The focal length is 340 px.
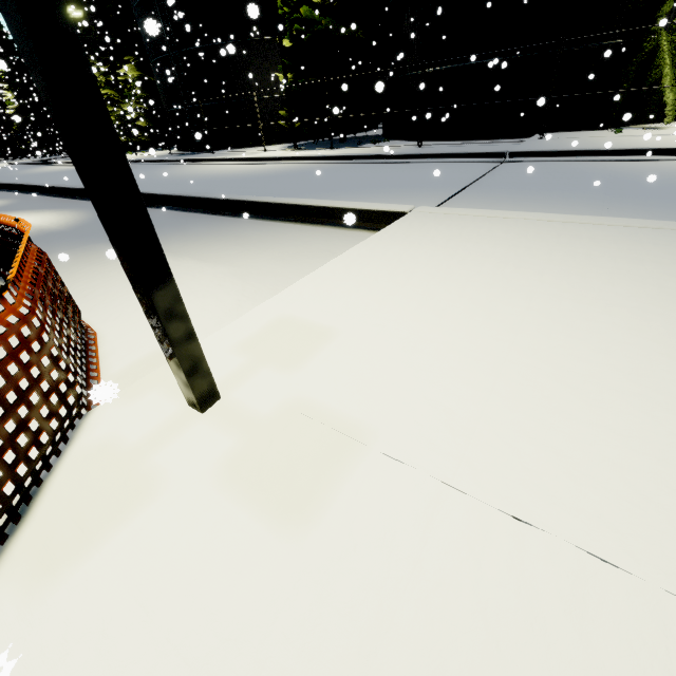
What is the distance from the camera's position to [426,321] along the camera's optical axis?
3.16 meters

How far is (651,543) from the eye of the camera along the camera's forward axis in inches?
59.3

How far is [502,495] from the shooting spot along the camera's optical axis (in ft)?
5.72

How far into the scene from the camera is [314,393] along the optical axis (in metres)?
2.50

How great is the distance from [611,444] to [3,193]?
2725cm

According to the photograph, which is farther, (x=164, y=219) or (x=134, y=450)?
(x=164, y=219)

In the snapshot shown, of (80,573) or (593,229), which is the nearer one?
(80,573)

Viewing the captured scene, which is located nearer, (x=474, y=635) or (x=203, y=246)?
(x=474, y=635)

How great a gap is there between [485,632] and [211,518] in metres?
1.34

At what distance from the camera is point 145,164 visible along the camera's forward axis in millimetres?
22672

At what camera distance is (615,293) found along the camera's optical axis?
10.7ft

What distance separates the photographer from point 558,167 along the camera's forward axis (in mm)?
9781

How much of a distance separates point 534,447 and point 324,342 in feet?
5.76

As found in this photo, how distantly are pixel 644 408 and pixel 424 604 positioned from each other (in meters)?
1.84

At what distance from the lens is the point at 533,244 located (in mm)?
4453

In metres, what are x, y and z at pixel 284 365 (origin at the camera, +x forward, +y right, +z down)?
(2.81, -0.44, 0.23)

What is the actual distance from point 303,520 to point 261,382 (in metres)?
1.17

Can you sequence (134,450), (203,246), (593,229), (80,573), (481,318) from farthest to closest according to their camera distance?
(203,246)
(593,229)
(481,318)
(134,450)
(80,573)

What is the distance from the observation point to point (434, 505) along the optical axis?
174 cm

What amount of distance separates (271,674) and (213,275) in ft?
15.8

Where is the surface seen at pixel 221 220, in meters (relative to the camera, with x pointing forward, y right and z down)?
(9.11, -3.15, -3.17)

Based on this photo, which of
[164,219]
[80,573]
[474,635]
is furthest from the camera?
[164,219]

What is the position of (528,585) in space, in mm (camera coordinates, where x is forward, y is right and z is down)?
(1417, 799, 1038)
